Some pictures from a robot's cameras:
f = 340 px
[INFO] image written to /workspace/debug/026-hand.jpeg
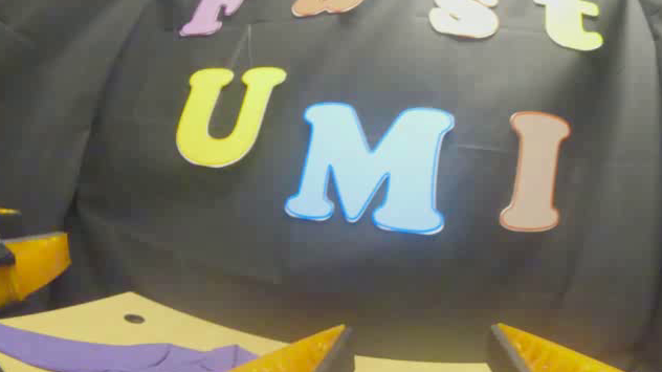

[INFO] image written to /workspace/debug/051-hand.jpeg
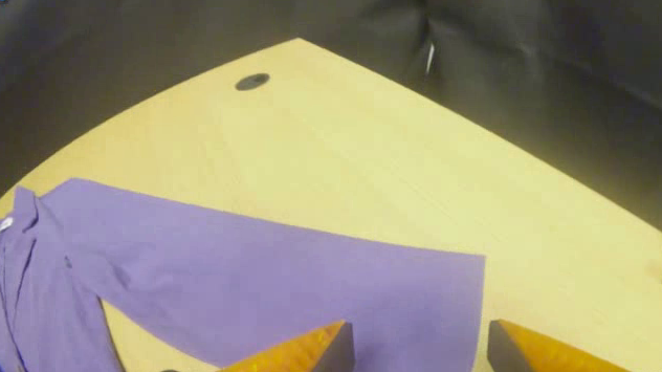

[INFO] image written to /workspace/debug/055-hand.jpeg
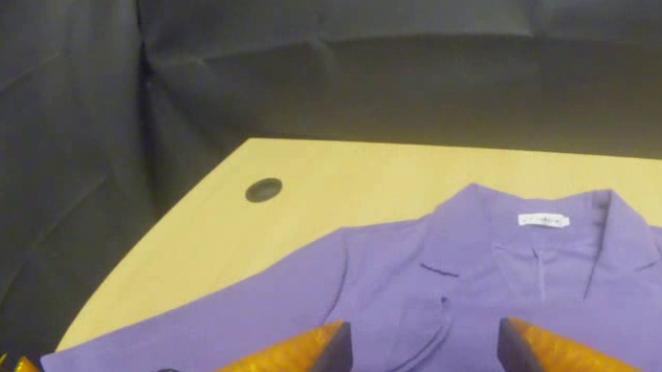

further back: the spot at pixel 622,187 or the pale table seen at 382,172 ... the pale table seen at 382,172
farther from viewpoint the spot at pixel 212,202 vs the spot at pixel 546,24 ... the spot at pixel 212,202
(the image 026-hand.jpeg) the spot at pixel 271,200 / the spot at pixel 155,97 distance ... 0.57 m
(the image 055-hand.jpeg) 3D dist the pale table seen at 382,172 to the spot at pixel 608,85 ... 0.33 m
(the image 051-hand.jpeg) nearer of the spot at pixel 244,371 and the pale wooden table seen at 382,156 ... the spot at pixel 244,371
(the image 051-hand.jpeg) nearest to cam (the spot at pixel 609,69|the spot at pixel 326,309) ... the spot at pixel 326,309
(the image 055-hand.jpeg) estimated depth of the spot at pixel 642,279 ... 0.19 m
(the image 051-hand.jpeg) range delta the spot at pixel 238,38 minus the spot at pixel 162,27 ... 0.09 m
